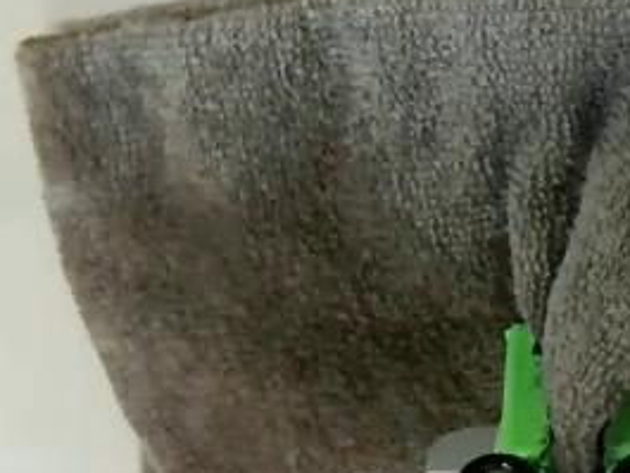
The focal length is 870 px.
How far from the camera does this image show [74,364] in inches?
8.19

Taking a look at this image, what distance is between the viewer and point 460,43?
13.5 cm

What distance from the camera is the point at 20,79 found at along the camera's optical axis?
0.587ft

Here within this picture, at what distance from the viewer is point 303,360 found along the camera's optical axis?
0.555ft

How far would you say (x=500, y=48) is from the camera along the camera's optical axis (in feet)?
0.43

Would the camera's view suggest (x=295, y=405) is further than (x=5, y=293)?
No

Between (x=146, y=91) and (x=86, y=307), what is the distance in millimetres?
53

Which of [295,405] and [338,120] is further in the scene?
[295,405]

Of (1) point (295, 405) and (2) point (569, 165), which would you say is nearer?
(2) point (569, 165)

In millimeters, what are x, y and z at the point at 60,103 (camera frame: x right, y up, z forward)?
(-52, 26, 169)

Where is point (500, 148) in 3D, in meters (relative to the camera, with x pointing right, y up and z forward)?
(0.030, 0.014, 0.139)

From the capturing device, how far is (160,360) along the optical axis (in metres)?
0.18

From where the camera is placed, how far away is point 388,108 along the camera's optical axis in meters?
0.14

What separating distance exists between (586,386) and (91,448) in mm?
141

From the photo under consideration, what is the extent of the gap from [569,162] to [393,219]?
0.03m

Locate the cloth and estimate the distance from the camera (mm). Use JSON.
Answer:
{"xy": [343, 150], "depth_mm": 150}

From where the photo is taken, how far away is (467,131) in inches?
5.51

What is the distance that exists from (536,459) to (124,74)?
101 millimetres
